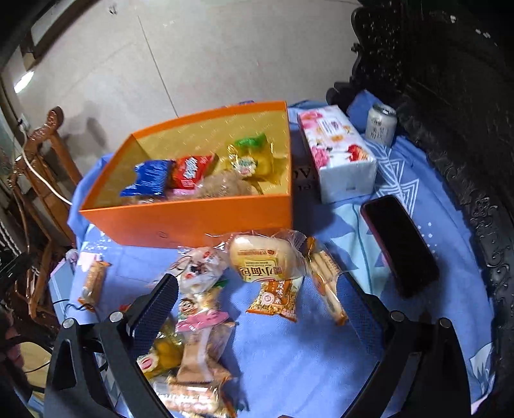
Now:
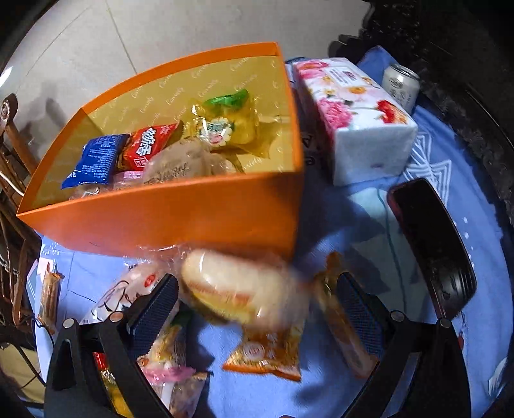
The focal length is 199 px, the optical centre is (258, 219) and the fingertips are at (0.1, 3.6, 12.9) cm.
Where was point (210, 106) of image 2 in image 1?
[239, 146]
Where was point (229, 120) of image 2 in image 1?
[254, 159]
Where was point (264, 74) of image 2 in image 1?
[277, 123]
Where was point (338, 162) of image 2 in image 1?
[323, 188]
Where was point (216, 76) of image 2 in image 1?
[242, 123]
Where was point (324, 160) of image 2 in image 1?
[317, 186]
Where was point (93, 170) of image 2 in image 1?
[151, 185]
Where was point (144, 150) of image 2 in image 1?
[190, 174]
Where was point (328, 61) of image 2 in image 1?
[322, 111]
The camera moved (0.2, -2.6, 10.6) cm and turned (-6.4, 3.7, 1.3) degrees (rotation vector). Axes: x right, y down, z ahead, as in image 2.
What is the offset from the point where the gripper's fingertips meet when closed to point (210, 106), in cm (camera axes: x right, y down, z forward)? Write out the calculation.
Match in image 1: (239, 146)
Lens distortion: too large to triangulate
Depth by eye ≈ 22.2 cm
Right of the camera ≈ -6.1 cm
Down from the camera ≈ -14.6 cm
From the fingertips = (right, down, depth) − fingertips = (-6.1, -14.6, 22.2) − (0.1, 3.6, 12.9) = (-6.2, -18.2, 9.3) cm
If I closed now, would that point be between the fingertips? no
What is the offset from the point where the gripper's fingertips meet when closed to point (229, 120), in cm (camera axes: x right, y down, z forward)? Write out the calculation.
Match in image 1: (254, 159)
Lens distortion: too large to triangulate
Depth by eye ≈ 19.2 cm
Right of the camera ≈ -3.1 cm
Down from the camera ≈ -10.5 cm
From the fingertips = (right, down, depth) − fingertips = (-3.1, -10.5, 19.2) − (0.1, 3.6, 12.9) = (-3.2, -14.1, 6.3) cm
If I closed now, would that point be between the fingertips? no
